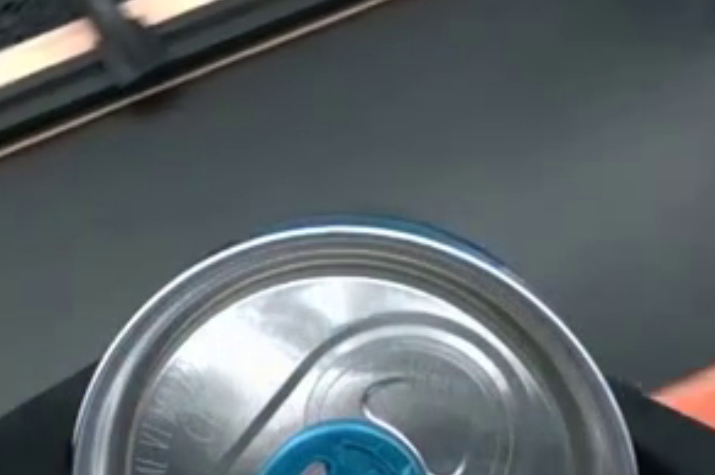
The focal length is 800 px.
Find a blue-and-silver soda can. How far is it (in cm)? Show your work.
Location: (351, 459)
Endpoints: (77, 455), (630, 455)
Size in pixels = 630 - 77 = 553 px
True size ≈ 5.2 cm
Distance = focal length * true size / size in pixels = 800 * 5.2 / 553 = 7.5 cm
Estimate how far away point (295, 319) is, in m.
0.078
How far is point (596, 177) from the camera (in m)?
0.351
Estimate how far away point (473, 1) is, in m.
0.369
